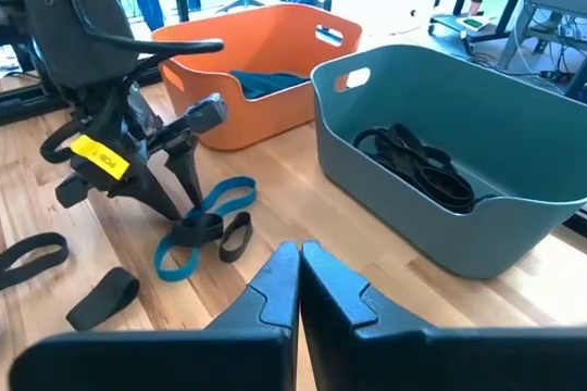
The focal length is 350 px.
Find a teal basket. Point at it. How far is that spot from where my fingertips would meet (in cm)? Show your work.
Where the fingertips would meet: at (302, 256), depth ≈ 10.9 cm
Teal basket: at (524, 139), depth ≈ 38.2 cm
Forward = object depth − fingertip depth = 38.2 − 10.9 = 27.3 cm
Right of the fingertips ≈ 26.9 cm
Down from the fingertips ≈ -8.0 cm
Total distance = √(forward² + right² + down²) = √(27.3² + 26.9² + (-8.0)²) = 39.2 cm
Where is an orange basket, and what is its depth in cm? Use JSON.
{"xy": [275, 42], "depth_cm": 60.9}
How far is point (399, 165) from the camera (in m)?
0.40
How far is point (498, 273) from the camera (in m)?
0.31
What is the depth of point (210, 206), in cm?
39.5
